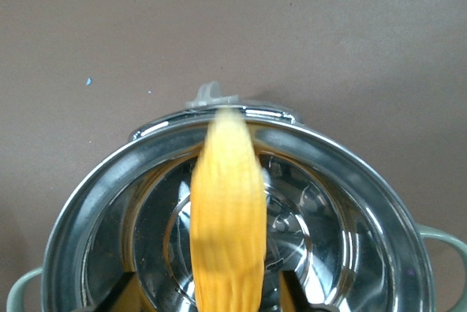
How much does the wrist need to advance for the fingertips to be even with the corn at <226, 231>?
Roughly 1.6 cm
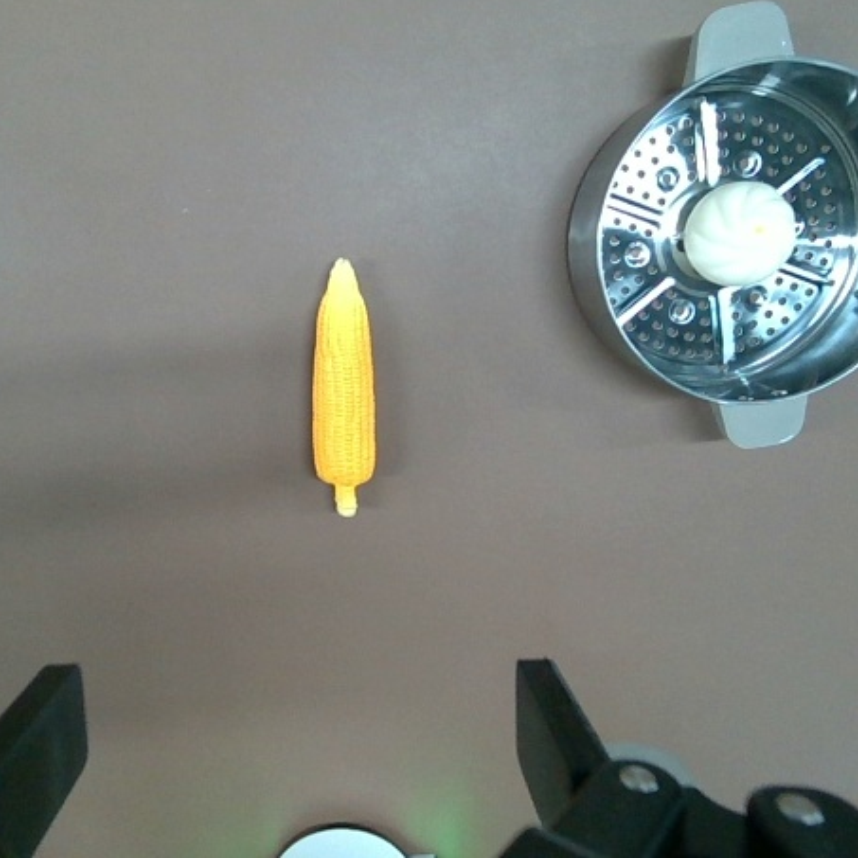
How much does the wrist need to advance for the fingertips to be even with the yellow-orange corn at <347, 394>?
Roughly 41.2 cm
